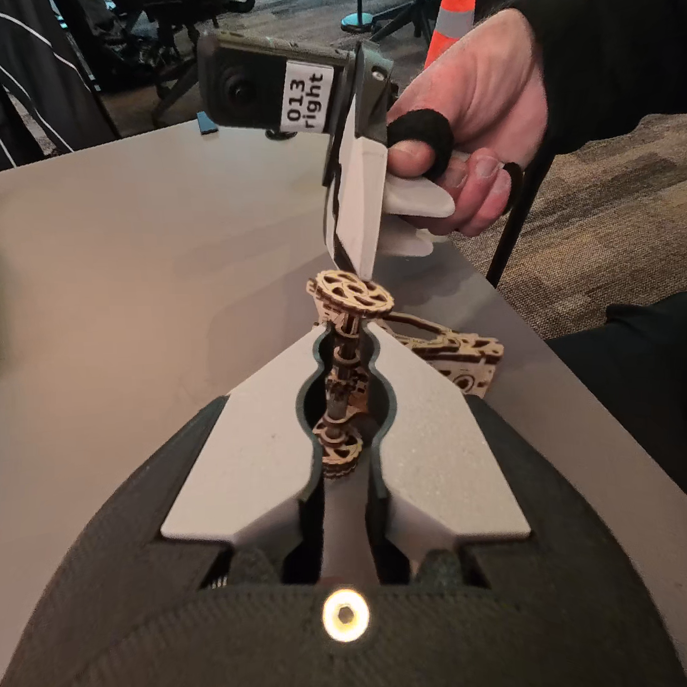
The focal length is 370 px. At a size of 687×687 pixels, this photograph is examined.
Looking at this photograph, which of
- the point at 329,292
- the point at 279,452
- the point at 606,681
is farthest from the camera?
the point at 329,292

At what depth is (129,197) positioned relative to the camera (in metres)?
0.353

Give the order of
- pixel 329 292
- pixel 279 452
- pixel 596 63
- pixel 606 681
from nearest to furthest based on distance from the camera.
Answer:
pixel 606 681 < pixel 279 452 < pixel 329 292 < pixel 596 63

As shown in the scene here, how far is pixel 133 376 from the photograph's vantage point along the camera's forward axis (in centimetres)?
24.0

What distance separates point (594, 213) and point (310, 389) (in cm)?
159.6

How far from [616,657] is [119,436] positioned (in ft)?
0.791

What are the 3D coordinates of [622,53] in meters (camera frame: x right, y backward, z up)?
(0.156, -0.212, 0.161)

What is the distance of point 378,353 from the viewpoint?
4.40 inches

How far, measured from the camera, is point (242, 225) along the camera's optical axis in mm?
321

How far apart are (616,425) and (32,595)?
1.030ft

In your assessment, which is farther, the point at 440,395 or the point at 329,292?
the point at 329,292

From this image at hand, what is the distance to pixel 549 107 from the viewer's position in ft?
0.718

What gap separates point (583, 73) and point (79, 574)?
30.3cm

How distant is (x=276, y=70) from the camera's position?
0.224 metres

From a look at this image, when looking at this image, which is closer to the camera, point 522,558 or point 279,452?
point 522,558

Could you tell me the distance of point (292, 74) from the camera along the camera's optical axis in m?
0.228

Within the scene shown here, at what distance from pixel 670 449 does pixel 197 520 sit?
31.7 centimetres

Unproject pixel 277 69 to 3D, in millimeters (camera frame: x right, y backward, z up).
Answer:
(-39, -224, 159)

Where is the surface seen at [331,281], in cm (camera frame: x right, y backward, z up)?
(-0.5, -14.8, 2.4)

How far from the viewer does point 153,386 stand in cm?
23.4

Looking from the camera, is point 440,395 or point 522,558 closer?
point 522,558

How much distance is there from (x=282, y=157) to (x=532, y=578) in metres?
0.400

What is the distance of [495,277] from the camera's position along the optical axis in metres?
0.752
